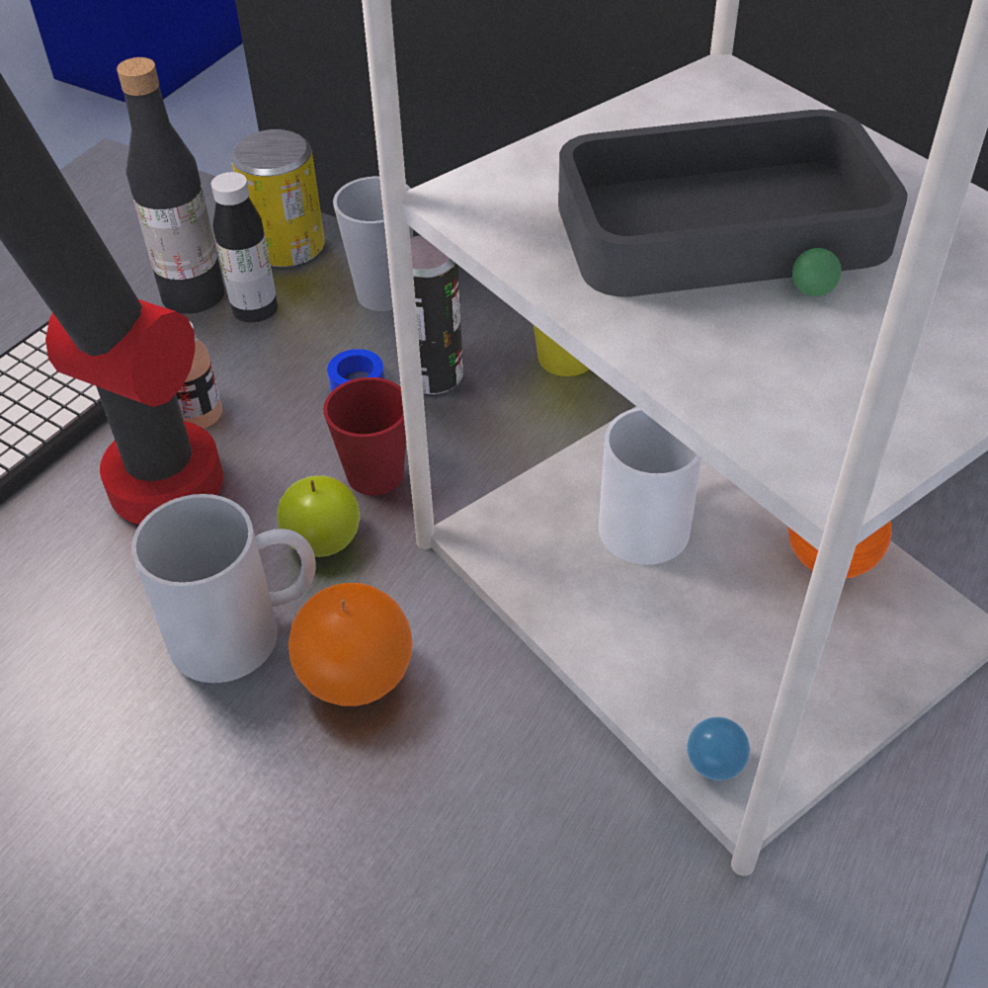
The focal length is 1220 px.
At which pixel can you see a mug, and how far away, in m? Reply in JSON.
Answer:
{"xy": [221, 606], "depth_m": 0.806}

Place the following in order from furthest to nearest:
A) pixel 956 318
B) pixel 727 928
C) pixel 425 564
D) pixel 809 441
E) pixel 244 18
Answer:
pixel 244 18 > pixel 425 564 > pixel 727 928 > pixel 956 318 > pixel 809 441

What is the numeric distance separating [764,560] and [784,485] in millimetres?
367

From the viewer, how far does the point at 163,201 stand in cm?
104.8

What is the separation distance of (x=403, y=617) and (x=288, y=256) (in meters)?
0.479

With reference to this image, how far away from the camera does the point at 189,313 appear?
3.737 ft

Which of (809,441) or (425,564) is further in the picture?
(425,564)

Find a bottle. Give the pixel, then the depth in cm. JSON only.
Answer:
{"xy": [242, 250], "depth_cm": 106.9}

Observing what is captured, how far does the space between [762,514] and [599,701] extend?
0.707 feet

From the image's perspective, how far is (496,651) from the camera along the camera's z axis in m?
0.878

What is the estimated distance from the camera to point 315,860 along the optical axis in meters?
0.774

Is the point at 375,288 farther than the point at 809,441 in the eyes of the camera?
Yes

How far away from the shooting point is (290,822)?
31.15 inches

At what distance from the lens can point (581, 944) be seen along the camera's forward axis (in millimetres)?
735

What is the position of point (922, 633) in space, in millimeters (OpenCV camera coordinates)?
(303, 99, 866)

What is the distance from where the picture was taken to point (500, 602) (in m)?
0.891

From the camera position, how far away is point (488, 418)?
103.9 centimetres

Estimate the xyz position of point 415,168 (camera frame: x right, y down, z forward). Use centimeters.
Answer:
(-9.6, -39.8, 149.7)

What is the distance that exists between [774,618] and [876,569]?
0.094 metres
